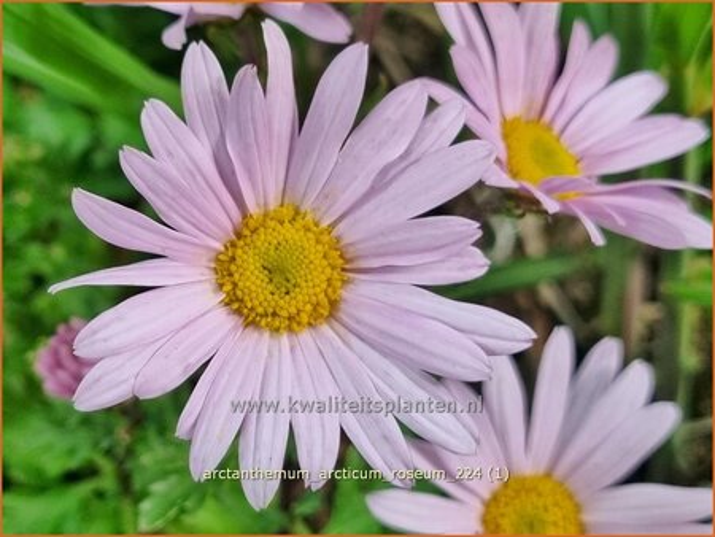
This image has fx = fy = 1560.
How much is the distance from the pink petal at (453,315) to the white-pink petal at (267,424)? [inches] Roughly is fine. Return JSON.

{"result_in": 1}

How far back from the lens is the pink petal at (453,315)? [inches] Roughly is fine. Return JSON.

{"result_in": 7}

What depth does the camera see the pink daisy flower at (294,264) at? [inches] Roughly is fine. Return JSON.

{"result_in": 7}

Is the yellow disc floret at (282,270) nearer to the camera than the spot at (53,183), or the other way round? Return JSON.

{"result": "yellow disc floret at (282,270)"}

